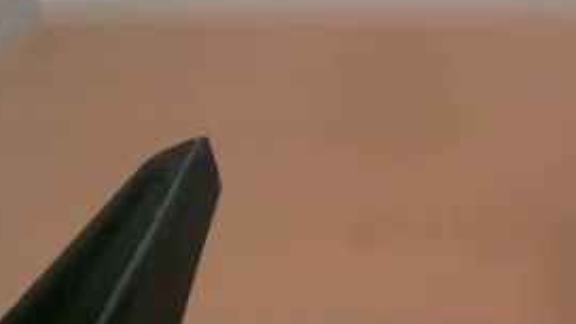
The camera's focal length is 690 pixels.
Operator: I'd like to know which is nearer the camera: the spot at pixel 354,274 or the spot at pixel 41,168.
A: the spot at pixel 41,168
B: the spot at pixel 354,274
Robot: B
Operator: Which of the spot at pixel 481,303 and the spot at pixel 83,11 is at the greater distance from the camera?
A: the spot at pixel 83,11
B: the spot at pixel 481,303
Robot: A
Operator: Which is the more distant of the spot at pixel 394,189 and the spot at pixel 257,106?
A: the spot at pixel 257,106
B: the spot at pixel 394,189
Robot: A
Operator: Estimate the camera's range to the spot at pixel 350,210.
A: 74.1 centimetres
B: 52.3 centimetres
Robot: B
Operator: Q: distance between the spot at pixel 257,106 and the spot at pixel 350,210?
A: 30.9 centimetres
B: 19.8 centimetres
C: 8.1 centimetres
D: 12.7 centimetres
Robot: B
